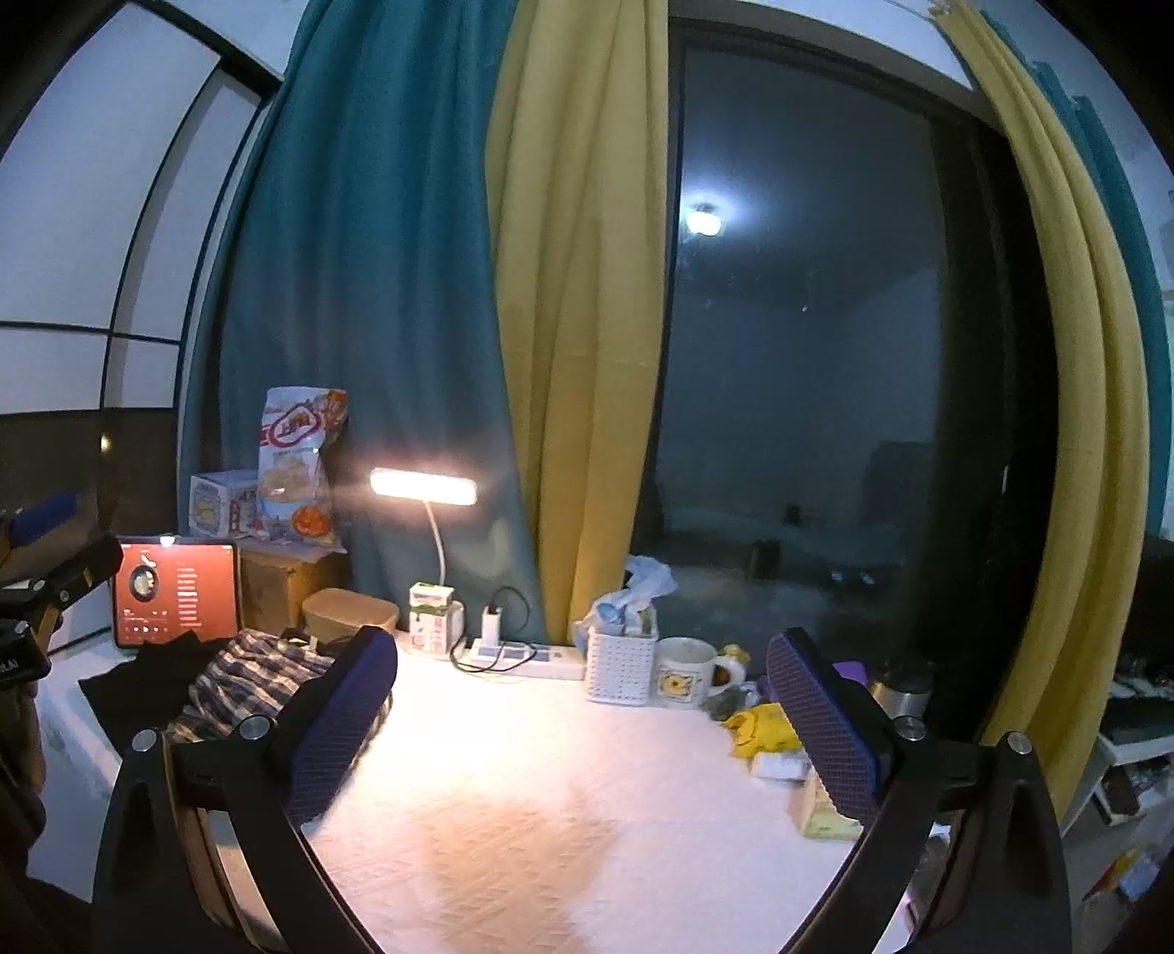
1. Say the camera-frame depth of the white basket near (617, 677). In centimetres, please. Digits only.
61.7
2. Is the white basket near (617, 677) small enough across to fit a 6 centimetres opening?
No.
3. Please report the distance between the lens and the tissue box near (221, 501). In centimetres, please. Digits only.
61.2
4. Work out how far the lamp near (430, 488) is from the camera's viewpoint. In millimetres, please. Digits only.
605
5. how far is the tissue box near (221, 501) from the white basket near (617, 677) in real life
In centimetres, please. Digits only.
72.8
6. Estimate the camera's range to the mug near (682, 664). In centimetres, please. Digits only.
60.5
